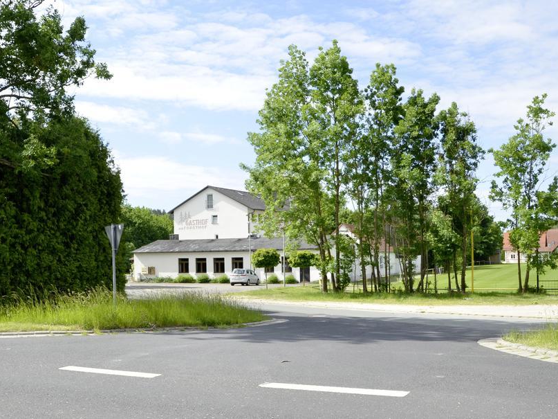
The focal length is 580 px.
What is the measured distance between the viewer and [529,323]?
17.2 m

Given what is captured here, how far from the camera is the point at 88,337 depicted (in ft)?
42.2

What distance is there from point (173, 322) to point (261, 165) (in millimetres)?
20922

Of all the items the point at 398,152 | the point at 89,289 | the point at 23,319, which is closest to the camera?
the point at 23,319

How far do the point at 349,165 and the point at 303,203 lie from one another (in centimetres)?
386

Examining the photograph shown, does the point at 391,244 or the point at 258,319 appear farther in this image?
the point at 391,244

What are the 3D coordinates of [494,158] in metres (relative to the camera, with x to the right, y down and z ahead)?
(11.30, -2.65, 29.80)

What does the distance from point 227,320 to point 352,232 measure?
18.7 m

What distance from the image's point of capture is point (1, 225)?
673 inches

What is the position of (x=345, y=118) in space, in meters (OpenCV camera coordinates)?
(3.63, -4.95, 31.45)

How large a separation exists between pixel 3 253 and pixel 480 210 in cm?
2316

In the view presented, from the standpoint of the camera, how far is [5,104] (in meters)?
17.3

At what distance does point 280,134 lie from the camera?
3304cm

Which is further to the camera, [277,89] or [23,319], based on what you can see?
[277,89]

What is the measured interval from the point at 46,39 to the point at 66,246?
644 cm

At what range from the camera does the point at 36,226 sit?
1785 centimetres

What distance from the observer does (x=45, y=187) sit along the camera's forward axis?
18448 mm

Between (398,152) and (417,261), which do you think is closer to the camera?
(398,152)

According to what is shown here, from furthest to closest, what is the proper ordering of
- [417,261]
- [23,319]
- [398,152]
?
[417,261], [398,152], [23,319]

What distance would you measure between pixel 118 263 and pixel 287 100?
56.2 ft

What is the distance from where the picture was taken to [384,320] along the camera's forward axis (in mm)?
18805

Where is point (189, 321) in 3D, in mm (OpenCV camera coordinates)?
(-2365, 2937, 15418)

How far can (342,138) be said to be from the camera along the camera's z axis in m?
31.8
